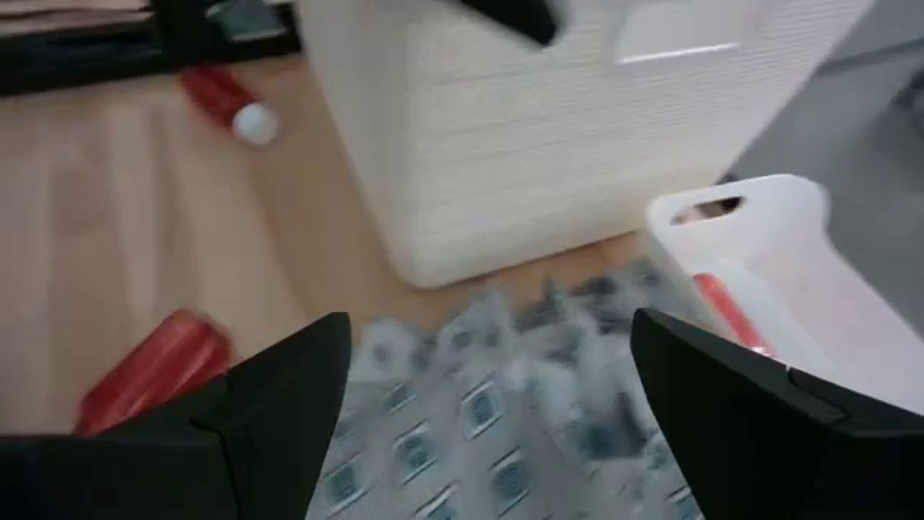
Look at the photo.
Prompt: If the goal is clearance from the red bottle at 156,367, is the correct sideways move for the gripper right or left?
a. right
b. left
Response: a

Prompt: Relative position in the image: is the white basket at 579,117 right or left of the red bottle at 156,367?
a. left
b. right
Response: b

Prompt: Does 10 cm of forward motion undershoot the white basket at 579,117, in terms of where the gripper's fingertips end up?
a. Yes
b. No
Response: a

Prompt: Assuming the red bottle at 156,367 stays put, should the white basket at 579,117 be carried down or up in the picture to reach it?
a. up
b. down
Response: b

